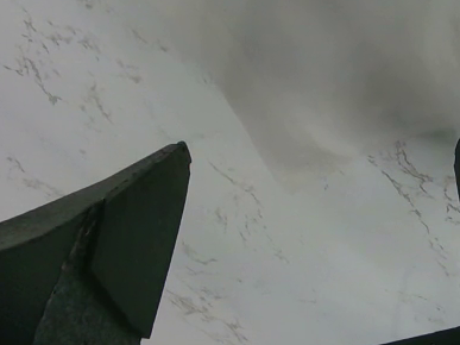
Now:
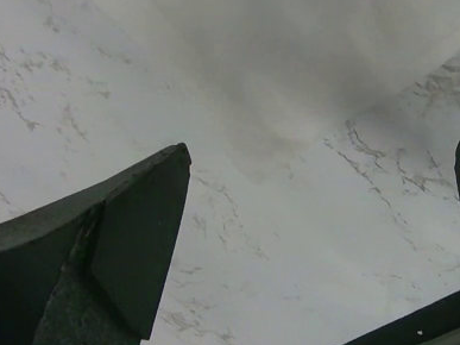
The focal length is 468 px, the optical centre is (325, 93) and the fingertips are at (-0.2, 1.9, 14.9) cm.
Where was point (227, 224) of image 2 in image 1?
[250, 223]
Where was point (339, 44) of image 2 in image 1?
[402, 62]
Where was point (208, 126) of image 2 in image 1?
[243, 126]
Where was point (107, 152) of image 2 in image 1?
[131, 137]
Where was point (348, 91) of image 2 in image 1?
[403, 111]
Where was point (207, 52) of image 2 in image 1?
[251, 51]
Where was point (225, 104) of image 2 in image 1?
[264, 106]
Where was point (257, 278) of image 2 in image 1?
[274, 278]
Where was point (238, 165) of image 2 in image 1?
[270, 169]
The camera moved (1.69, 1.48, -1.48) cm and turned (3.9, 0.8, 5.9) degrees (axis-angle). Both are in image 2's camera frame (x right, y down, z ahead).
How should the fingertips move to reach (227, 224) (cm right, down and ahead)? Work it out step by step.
Same point in image 1: (250, 223)
Lens distortion: small
With the camera's turn undone = (250, 223) rotated by (-3.9, -0.8, -5.9) degrees = (257, 266)
Disparity in y = 266 − 224 = 42 px
Pixels from centre = 266 − 93 = 173 px
Depth = (focal length × move down − pixels from centre × move ahead) / disparity = (468 × 1.48 − 173 × (-1.48)) / 42 = (692.64 − (-256.04)) / 42 = 948.68 / 42 = 22.6 cm
Right of the camera = (x − centre x) × depth / focal length = (227 − 325) × 22.6 / 468 = -4.7 cm
Down from the camera = (y − centre y) × depth / focal length = (224 − 93) × 22.6 / 468 = 6.3 cm
From the fingertips = (right, down, depth) − fingertips = (-4.7, 6.3, 22.6) − (-0.2, 1.9, 14.9) = (-4.5, 4.4, 7.7) cm
Would closing now pinch that exact spot? no
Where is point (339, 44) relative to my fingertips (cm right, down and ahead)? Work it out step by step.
Same point in image 1: (402, 62)
Lens distortion: small
With the camera's turn undone = (402, 62) rotated by (-3.9, -0.8, -5.9) degrees = (393, 87)
Disparity in x = 393 − 339 = 54 px
Pixels from centre = 393 − 325 = 68 px
Depth = (focal length × move right − pixels from centre × move ahead) / disparity = (468 × 1.69 − 68 × (-1.48)) / 54 = (790.92 − (-100.64)) / 54 = 891.56 / 54 = 16.5 cm
Right of the camera = (x − centre x) × depth / focal length = (339 − 325) × 16.5 / 468 = 0.5 cm
Down from the camera = (y − centre y) × depth / focal length = (44 − 93) × 16.5 / 468 = -1.7 cm
From the fingertips = (right, down, depth) − fingertips = (0.5, -1.7, 16.5) − (-0.2, 1.9, 14.9) = (0.7, -3.6, 1.6) cm
Would closing now pinch that exact spot? no
